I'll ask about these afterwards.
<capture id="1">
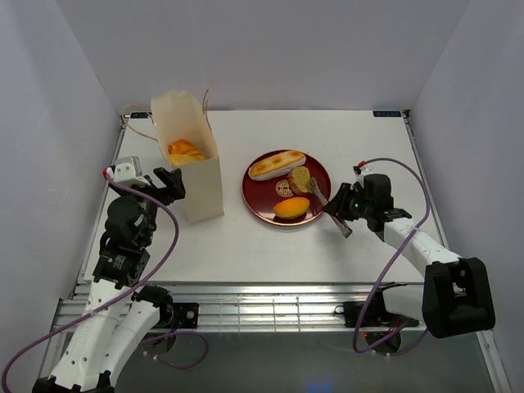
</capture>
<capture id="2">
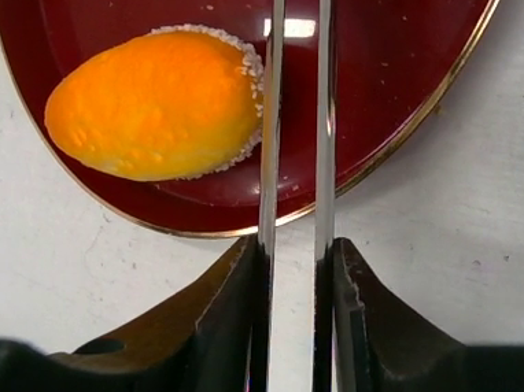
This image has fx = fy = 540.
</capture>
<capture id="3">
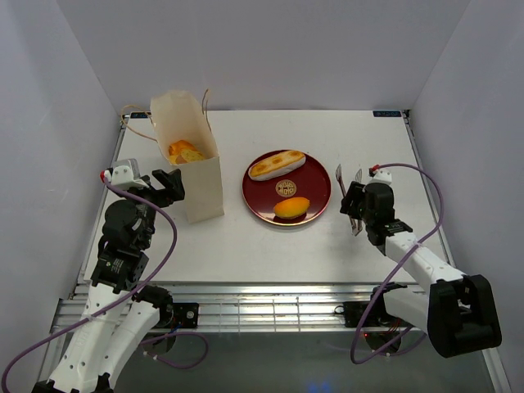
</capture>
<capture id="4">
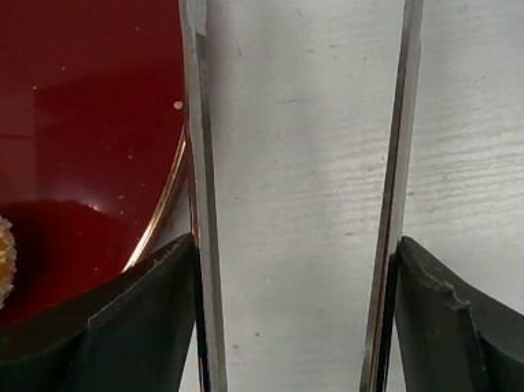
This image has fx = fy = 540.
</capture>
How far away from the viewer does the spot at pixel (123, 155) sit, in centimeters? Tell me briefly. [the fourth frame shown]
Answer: The depth is 24.2 centimeters.
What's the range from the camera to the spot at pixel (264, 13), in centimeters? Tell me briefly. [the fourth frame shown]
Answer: 23.0 centimeters or so.
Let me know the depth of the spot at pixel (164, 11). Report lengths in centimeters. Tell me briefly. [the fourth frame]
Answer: About 24.0 centimeters.
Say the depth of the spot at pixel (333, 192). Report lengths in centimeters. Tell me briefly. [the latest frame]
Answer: Roughly 21.5 centimeters from the viewpoint.
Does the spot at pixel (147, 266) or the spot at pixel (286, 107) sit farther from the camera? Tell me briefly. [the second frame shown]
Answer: Farther: the spot at pixel (147, 266)
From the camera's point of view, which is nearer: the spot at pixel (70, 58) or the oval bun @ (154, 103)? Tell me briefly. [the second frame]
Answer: The oval bun @ (154, 103) is nearer.
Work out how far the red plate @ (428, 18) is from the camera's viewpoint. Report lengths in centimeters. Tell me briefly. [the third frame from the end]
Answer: The depth is 18.5 centimeters.
